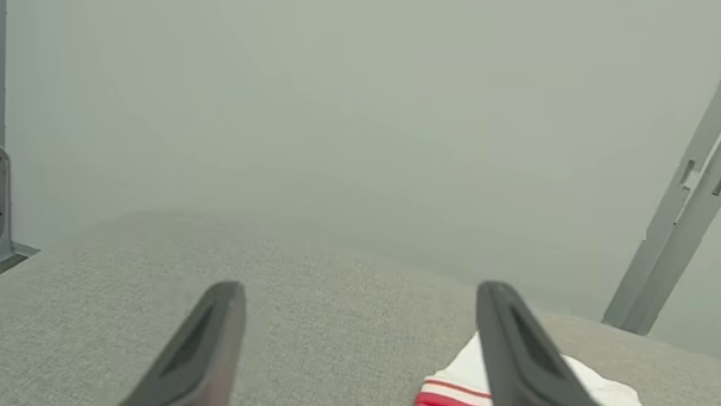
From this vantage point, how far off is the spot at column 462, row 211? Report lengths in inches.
33.3 in
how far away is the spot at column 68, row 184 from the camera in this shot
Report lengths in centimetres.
91.8 cm
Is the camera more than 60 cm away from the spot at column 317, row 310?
no
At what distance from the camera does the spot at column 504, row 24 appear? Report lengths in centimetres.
77.1 cm
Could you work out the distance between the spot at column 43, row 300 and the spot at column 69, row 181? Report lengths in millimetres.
600 mm
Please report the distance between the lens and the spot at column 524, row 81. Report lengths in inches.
31.0 in
